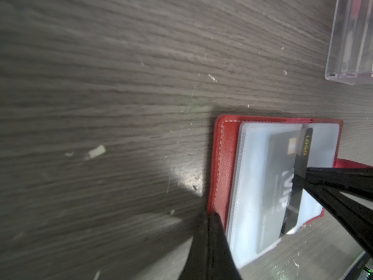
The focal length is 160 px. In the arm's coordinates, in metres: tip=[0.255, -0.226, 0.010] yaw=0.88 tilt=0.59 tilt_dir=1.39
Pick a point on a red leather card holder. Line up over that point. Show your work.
Red leather card holder: at (225, 158)
Going straight down, the gripper lands at: (201, 221)
Offset right in the picture ≈ 0.013 m
Offset up in the picture ≈ 0.038 m
Picture right, in the arm's axes = (cos(yaw), sin(yaw)) = (cos(0.88), sin(0.88)) = (0.637, 0.771)
Picture up, in the arm's axes = (-sin(yaw), cos(yaw)) = (-0.771, 0.637)
Move = offset right · picture right + offset up · picture up = 0.013 · (0.637, 0.771) + 0.038 · (-0.771, 0.637) = (-0.021, 0.034) m
New position = tip + move = (0.255, -0.226) + (-0.021, 0.034) = (0.234, -0.192) m
Length of the move = √((-0.021)² + 0.034²) = 0.040 m
Lined up before moving (within 0.02 m)? 0.040 ≥ 0.02, so no
